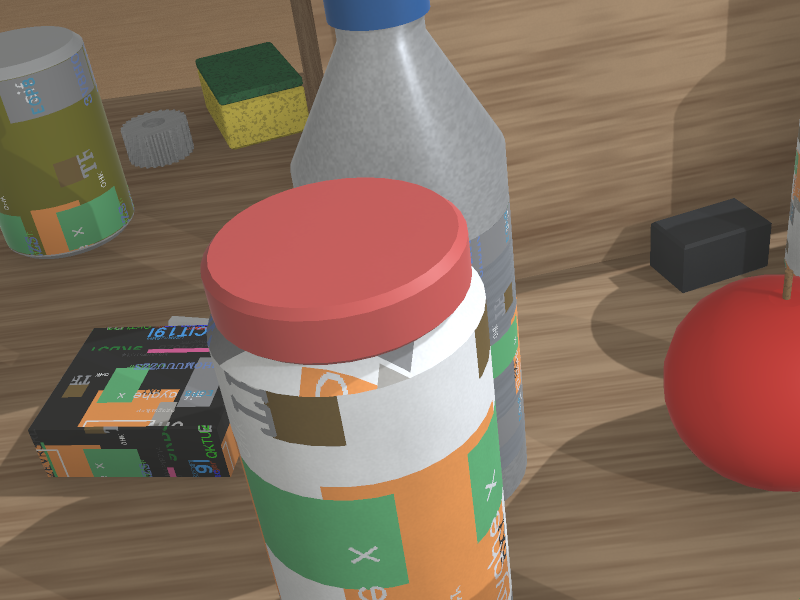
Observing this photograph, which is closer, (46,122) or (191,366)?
(191,366)

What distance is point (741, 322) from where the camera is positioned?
317 millimetres

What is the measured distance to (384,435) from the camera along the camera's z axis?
219 millimetres

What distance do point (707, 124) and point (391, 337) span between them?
0.961 feet

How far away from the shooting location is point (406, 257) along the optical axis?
21.7 centimetres

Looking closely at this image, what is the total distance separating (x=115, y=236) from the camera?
562 millimetres

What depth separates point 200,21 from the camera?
4102mm

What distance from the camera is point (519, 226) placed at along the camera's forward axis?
0.461 meters

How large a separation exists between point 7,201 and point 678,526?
0.384m

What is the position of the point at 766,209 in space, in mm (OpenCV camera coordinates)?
(179, -44, 482)

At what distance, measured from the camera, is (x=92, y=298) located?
1.673ft

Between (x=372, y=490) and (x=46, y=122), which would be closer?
(x=372, y=490)

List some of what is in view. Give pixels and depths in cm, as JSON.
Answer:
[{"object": "can", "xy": [56, 148], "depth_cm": 51.6}, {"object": "gear", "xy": [157, 138], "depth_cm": 62.8}]

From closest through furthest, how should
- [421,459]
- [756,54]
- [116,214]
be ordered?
[421,459], [756,54], [116,214]

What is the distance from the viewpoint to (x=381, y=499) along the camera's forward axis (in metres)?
0.229

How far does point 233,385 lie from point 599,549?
164mm

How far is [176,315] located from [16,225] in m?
0.121

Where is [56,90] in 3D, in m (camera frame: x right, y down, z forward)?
(-0.175, -0.107, 0.505)
